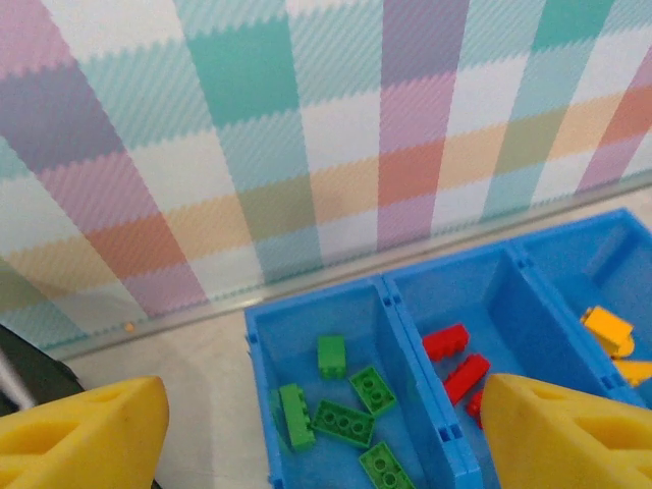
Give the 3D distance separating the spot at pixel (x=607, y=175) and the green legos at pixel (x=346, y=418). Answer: 58.2 cm.
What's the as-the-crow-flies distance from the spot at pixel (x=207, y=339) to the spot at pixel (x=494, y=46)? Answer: 48.5 cm.
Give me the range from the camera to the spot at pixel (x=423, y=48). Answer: 39.6 cm.
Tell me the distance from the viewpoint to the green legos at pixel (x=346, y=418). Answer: 42.8 cm.
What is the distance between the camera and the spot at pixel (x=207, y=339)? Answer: 52.9 cm.
